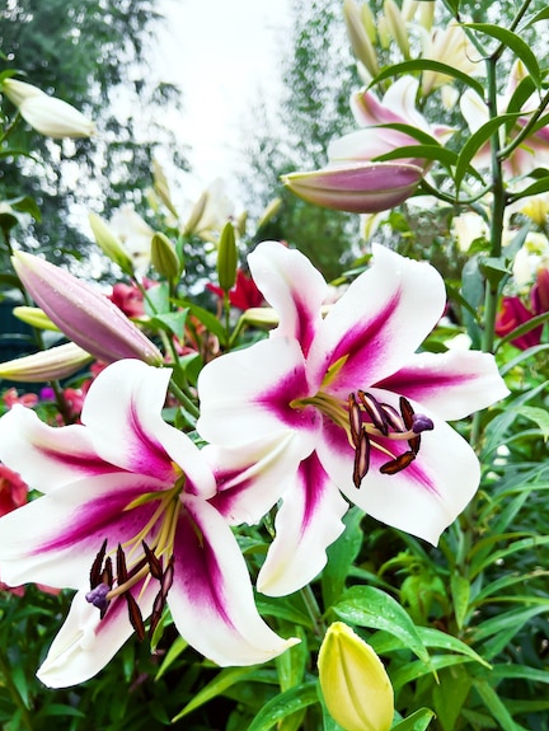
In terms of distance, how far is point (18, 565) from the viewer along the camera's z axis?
0.31 m

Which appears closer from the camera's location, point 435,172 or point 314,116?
point 435,172

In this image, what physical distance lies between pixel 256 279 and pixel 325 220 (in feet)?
22.9

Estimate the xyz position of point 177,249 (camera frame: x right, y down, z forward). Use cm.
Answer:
(-10, -12, 70)

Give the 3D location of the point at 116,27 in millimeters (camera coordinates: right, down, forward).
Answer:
(-1677, -3584, 7327)

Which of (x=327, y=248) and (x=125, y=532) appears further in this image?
(x=327, y=248)

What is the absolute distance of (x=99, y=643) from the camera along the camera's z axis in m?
0.31

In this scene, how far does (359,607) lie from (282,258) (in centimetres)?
20

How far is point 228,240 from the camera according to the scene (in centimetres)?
55

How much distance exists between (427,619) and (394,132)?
0.41m

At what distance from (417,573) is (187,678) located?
0.79ft

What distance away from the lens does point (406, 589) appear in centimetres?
58

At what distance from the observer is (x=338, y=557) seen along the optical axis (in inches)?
19.4

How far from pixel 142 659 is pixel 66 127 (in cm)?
51

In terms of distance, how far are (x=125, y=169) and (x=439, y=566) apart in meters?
7.31

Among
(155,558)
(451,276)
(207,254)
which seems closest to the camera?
(155,558)

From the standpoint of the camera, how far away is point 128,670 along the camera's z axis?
576mm

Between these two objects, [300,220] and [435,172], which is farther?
[300,220]

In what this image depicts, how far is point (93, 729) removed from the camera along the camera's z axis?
70 cm

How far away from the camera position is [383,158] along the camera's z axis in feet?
1.53

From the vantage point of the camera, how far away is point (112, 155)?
24.1 ft

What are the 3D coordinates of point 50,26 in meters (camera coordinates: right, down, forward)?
(-2.00, -3.03, 6.18)

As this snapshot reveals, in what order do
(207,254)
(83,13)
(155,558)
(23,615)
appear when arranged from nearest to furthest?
(155,558)
(23,615)
(207,254)
(83,13)
